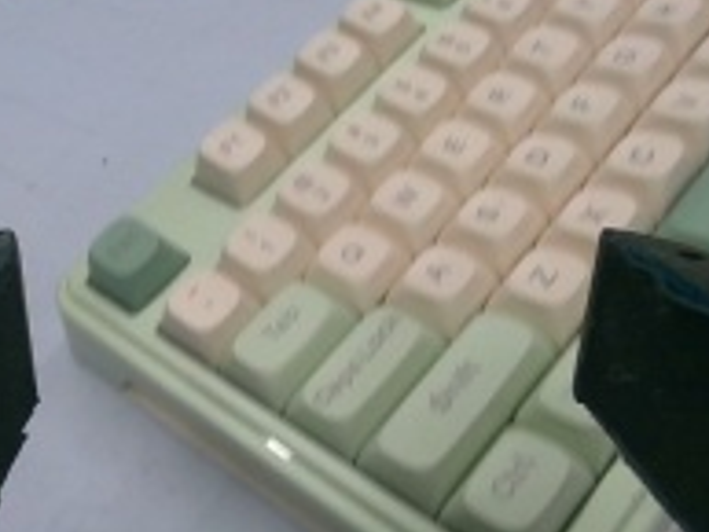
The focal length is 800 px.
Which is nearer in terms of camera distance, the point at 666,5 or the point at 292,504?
the point at 292,504

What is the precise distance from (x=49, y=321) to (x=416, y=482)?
13.6 centimetres

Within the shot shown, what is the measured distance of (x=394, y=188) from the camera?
0.608ft

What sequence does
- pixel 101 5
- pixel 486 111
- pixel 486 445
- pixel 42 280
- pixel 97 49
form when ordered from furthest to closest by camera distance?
pixel 101 5 > pixel 97 49 > pixel 42 280 > pixel 486 111 > pixel 486 445

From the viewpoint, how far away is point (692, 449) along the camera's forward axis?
88 mm

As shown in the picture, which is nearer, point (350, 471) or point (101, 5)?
point (350, 471)

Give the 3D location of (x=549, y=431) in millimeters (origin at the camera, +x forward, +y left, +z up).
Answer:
(143, -34, -29)

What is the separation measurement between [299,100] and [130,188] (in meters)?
0.08

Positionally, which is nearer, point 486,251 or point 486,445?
point 486,445

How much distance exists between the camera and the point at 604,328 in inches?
4.06

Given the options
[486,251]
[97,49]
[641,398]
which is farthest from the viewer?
[97,49]

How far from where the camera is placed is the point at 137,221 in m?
0.19

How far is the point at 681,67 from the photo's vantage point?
201 mm

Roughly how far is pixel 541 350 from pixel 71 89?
230 mm

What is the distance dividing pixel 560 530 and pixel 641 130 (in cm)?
9.4

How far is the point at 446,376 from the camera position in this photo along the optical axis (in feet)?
0.50

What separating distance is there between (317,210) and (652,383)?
3.98 inches

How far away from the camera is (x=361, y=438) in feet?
0.49

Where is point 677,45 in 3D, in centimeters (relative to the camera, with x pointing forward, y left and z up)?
(20.2, -7.5, 5.1)

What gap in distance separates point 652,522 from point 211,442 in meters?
0.09

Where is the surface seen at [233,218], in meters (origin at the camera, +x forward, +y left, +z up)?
(0.196, 0.030, 0.012)

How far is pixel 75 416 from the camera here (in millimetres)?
202

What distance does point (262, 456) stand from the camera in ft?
0.51
